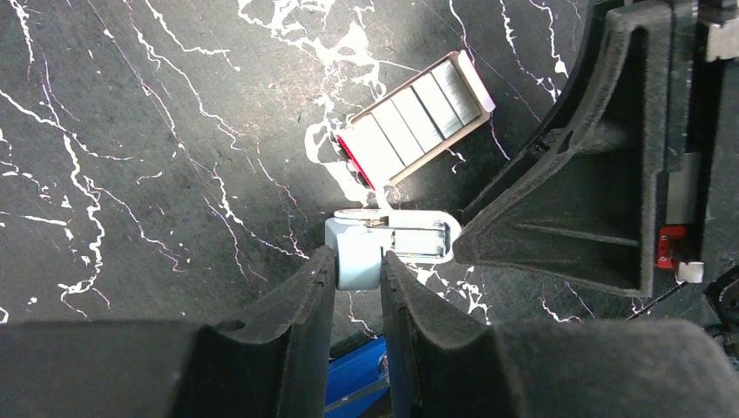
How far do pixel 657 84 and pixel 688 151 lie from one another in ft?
0.099

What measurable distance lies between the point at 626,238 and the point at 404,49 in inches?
5.44

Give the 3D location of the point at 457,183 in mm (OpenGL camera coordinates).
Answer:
(55, 17, -218)

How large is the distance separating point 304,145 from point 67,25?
120 millimetres

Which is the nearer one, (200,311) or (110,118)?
(110,118)

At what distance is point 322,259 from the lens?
12.9 centimetres

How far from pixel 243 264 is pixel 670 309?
0.294 m

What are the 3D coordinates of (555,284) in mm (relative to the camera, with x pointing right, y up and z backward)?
(125, -46, -242)

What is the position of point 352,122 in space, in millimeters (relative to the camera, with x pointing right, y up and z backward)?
(-5, 47, -198)

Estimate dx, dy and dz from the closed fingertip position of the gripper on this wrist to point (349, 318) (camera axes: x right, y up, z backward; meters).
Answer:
(-0.005, -0.044, -0.069)

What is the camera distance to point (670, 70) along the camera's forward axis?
0.102 metres

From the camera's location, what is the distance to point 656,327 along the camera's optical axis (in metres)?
0.034

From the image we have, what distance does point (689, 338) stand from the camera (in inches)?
1.30

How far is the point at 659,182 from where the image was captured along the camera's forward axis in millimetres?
124

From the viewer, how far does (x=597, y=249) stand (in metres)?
0.151

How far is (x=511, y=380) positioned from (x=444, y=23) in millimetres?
210

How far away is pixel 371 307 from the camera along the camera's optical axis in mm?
220

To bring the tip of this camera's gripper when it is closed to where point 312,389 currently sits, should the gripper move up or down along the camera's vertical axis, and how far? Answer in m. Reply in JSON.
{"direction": "down", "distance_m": 0.024}

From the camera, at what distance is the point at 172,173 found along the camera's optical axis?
18.9cm

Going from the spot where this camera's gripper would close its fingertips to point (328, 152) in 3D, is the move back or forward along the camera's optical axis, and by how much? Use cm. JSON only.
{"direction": "forward", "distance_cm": 5.3}

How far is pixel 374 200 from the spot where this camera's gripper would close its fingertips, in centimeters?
6.6

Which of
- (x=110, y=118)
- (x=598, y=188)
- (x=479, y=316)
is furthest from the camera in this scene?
(x=479, y=316)

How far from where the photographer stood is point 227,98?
0.188m

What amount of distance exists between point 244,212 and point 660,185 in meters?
0.179

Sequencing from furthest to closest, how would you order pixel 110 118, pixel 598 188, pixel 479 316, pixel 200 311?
pixel 479 316 > pixel 200 311 > pixel 110 118 > pixel 598 188

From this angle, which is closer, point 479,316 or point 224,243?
point 224,243
